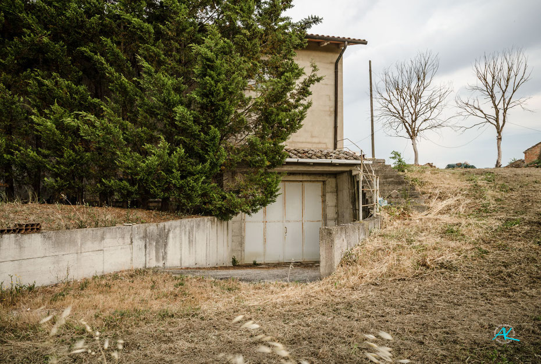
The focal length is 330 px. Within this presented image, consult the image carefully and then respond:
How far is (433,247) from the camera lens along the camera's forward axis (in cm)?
670

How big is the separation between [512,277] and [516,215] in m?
3.41

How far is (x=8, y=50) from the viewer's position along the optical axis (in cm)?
805

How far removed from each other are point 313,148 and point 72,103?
784 cm

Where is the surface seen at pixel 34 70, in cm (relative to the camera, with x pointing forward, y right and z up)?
(836, -591, 279)

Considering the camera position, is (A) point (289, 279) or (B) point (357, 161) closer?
(A) point (289, 279)

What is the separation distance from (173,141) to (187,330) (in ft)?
18.8

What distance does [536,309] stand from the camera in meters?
4.18

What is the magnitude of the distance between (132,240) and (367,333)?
5.15 meters

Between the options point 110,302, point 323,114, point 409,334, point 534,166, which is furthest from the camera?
point 534,166

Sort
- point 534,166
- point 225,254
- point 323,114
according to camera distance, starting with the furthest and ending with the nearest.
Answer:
point 534,166 → point 323,114 → point 225,254

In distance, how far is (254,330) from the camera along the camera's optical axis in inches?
152

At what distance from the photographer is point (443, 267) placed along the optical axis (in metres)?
6.04

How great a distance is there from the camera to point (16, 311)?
14.7 ft

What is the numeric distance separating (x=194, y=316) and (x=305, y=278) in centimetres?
308

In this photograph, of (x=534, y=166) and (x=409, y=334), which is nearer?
(x=409, y=334)

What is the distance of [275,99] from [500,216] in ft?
20.9

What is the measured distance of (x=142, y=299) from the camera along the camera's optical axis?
5.00m

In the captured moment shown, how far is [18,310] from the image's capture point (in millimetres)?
4543

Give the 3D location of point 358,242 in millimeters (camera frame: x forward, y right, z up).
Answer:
(7160, 1879, -1292)

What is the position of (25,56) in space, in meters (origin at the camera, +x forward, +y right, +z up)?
(8.28, -6.09, 3.13)

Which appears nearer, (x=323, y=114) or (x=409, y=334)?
(x=409, y=334)

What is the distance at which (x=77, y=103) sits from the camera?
822 centimetres
